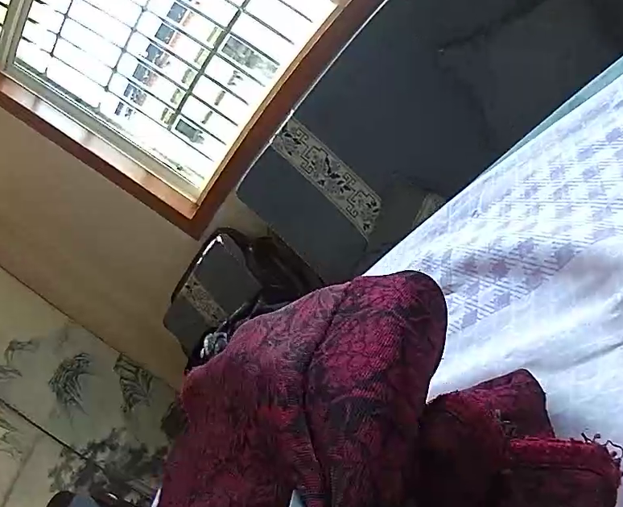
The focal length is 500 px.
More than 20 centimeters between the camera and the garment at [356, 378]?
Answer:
no
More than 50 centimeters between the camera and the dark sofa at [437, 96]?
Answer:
yes
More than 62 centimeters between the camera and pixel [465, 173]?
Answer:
yes
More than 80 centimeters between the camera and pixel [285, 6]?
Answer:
yes
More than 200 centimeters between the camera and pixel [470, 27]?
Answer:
no
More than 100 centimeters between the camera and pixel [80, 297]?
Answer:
yes
